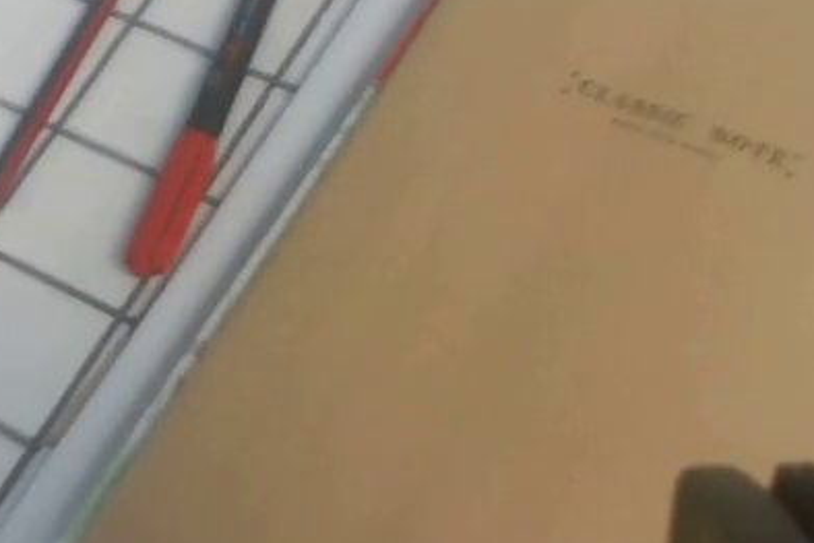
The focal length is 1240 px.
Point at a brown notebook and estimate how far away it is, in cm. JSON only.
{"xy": [507, 285], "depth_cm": 29.6}
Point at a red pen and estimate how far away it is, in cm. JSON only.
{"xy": [228, 71], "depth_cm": 35.2}
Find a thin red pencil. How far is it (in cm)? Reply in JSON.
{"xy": [83, 36], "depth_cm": 36.6}
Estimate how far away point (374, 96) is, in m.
0.331
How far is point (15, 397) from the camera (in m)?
0.322
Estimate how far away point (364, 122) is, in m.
0.322
